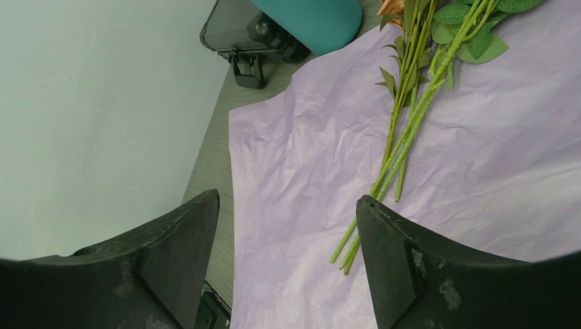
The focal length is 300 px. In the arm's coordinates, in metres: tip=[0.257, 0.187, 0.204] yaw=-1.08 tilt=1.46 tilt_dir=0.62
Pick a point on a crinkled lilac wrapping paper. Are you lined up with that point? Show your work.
Crinkled lilac wrapping paper: at (492, 190)
Going straight down, the gripper lands at: (446, 256)
Error right in the image ≈ 0.053 m
Error up in the image ≈ 0.043 m
Image right, in the arm's axes = (cos(yaw), sin(yaw)) = (cos(-1.08), sin(-1.08)) = (0.471, -0.882)
Image up, in the arm's axes = (-sin(yaw), cos(yaw)) = (0.882, 0.471)
Move = error right · image right + error up · image up = 0.053 · (0.471, -0.882) + 0.043 · (0.882, 0.471) = (0.063, -0.026) m
New position = tip + move = (0.257, 0.187) + (0.063, -0.026) = (0.320, 0.161) m
Length of the move = √(0.063² + (-0.026)²) = 0.068 m
Lined up (within 0.02 m)? 0.068 ≥ 0.02, so no
